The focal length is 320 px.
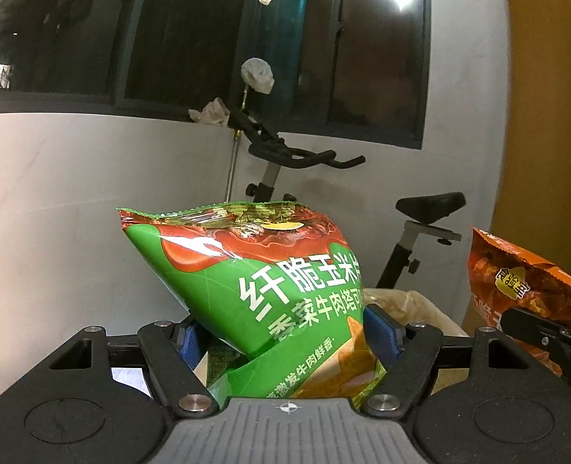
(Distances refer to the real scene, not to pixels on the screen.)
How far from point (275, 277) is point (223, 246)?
0.067 ft

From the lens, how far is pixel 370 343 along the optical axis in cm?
11.6

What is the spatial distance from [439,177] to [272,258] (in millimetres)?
1189

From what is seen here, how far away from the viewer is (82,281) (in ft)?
2.778

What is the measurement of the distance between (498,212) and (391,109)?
2.521 ft

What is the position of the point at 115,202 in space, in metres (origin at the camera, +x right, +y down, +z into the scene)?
(-0.546, -0.093, 0.915)

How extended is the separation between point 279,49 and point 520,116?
1192mm

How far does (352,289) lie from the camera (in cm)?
12.3

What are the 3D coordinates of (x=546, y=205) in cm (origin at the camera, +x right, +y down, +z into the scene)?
(55.6, -5.7, 50.9)

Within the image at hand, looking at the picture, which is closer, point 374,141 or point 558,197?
point 558,197

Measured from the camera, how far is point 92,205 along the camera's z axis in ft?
2.773

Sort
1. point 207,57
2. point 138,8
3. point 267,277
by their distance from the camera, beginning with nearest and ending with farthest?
point 267,277, point 138,8, point 207,57

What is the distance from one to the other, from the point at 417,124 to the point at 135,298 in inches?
48.85

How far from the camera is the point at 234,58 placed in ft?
4.331

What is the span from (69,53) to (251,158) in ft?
2.881

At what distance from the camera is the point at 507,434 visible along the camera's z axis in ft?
0.131

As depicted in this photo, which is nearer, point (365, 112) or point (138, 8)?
point (138, 8)

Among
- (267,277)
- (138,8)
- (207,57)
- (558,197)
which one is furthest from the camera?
(207,57)

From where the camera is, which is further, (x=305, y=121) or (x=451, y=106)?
(x=305, y=121)

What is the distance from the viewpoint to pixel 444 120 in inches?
41.97

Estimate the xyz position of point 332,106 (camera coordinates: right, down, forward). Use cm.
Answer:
(20.2, -54.8, 130.0)

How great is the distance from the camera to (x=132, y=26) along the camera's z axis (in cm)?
89.7

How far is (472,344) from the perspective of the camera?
0.269ft
